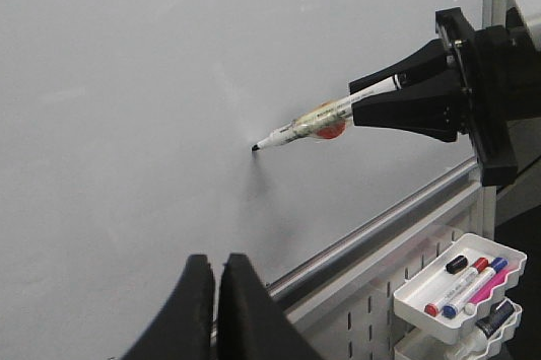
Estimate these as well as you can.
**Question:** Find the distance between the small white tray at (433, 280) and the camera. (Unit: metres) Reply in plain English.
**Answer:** The small white tray at (433, 280) has a depth from the camera of 0.675 metres.

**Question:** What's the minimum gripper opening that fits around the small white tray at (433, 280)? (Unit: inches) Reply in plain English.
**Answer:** The small white tray at (433, 280) is roughly 3.7 inches across.

